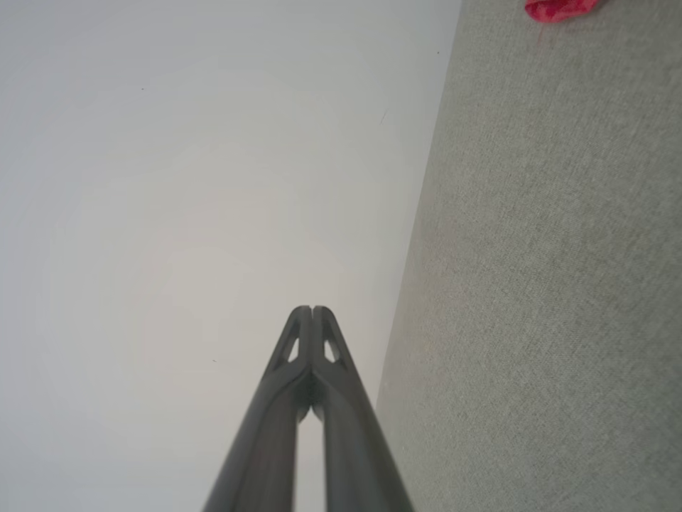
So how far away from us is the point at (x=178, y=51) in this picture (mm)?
411 millimeters
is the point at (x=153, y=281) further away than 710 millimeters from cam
no
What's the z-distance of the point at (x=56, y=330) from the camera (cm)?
52.3 centimeters
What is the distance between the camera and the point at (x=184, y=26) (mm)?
402 millimeters
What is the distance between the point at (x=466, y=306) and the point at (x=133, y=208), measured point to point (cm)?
45.1 centimeters
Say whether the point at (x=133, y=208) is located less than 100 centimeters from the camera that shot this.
yes
